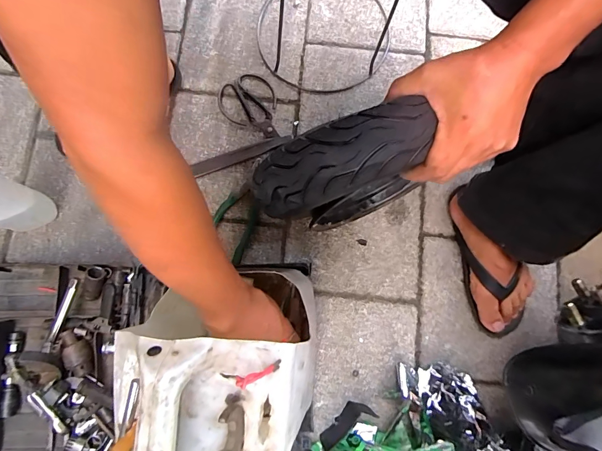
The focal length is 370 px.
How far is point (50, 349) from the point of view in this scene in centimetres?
55.2

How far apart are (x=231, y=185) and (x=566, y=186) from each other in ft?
1.66

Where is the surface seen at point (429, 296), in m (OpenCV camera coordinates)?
(0.229, 0.128, 0.674)

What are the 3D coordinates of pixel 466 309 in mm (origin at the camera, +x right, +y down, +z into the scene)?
(290, 150, 671)

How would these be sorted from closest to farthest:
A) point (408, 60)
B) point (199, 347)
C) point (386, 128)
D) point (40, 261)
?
1. point (199, 347)
2. point (386, 128)
3. point (40, 261)
4. point (408, 60)

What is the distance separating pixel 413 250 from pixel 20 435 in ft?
2.42

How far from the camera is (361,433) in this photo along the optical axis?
0.59m

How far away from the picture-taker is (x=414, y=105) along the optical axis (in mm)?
379

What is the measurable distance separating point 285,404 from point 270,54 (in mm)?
660

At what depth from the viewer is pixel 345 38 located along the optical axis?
0.77 metres

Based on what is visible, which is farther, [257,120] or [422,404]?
[257,120]

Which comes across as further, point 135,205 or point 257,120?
point 257,120

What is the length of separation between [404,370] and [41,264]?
25.51 inches

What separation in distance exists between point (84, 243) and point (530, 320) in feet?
2.65

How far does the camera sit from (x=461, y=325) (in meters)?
0.67

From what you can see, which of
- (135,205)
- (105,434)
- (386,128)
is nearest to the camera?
(135,205)

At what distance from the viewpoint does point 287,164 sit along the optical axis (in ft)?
1.36

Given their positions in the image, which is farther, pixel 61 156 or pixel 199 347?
pixel 61 156

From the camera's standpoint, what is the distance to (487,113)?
348 mm

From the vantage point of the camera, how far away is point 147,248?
0.29 metres

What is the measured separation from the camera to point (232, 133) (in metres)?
0.71

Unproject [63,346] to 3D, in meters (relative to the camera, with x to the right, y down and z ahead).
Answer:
(-0.383, 0.195, 0.566)

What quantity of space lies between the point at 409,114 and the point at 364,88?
0.41 meters
